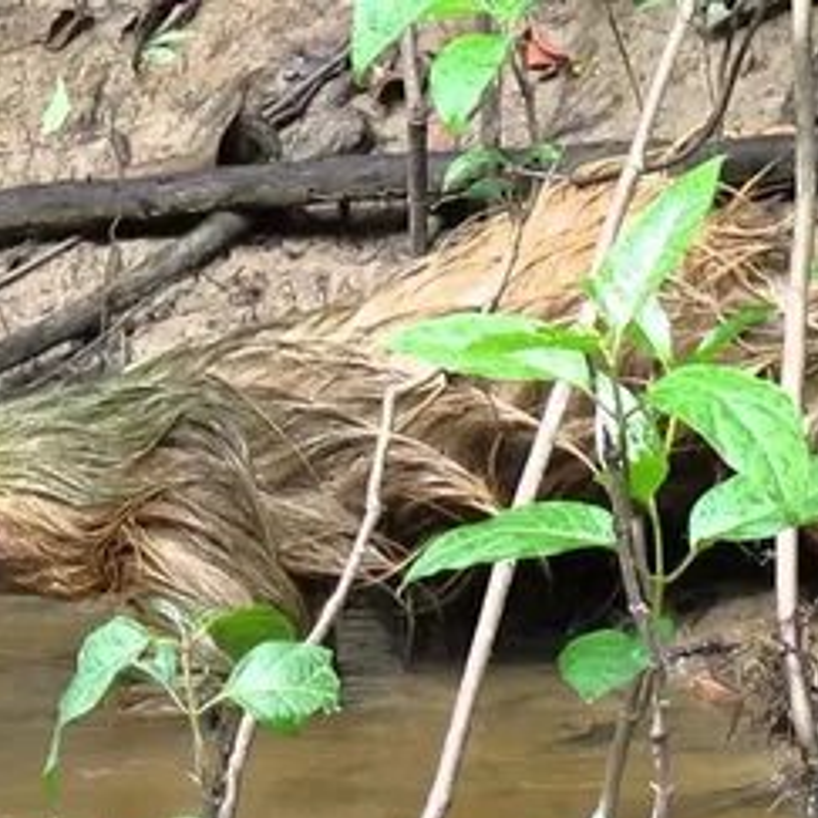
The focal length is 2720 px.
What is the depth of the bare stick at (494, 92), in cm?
652.3
